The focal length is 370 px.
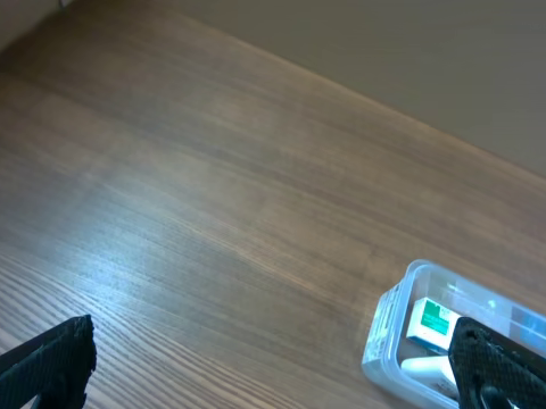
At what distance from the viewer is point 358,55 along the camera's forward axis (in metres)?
0.612

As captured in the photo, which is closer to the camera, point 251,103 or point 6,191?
point 6,191

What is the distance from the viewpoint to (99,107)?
0.550 metres

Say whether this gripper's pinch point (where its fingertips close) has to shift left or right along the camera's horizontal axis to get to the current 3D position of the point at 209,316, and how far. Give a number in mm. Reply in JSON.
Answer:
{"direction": "left", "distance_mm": 73}

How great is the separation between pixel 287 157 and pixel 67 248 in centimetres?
32.1

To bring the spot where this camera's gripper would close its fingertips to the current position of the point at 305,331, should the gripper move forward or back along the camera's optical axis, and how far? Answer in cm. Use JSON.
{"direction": "forward", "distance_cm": 34.8}

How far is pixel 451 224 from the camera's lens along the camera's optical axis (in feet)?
1.829

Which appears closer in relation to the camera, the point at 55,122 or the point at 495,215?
the point at 55,122

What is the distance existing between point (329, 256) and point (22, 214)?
391mm

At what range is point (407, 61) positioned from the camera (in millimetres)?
586

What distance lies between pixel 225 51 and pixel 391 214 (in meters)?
0.403

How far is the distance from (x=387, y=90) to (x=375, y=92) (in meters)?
0.021

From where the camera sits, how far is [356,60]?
0.621 meters

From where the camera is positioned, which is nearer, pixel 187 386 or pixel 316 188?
pixel 187 386

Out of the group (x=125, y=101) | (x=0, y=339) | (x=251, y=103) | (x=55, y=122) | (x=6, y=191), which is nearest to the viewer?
(x=0, y=339)

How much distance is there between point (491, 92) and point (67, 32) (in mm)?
695

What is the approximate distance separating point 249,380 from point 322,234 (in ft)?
0.681

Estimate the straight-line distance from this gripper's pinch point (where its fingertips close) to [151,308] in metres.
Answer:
0.368

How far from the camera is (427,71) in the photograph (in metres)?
0.585

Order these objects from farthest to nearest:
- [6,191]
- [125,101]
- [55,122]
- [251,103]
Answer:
[251,103] > [125,101] > [55,122] > [6,191]

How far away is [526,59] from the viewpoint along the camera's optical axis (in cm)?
51.3

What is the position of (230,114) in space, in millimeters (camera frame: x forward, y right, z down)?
(589, -68, -144)

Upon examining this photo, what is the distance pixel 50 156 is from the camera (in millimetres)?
497

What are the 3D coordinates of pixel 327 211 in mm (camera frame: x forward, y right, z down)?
(529, 77, 11)

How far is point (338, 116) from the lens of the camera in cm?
62.7

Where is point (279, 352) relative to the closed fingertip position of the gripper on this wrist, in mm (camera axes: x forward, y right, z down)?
(330, 8, 138)

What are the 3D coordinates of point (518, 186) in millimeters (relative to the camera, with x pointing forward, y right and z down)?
(621, 417, -30)
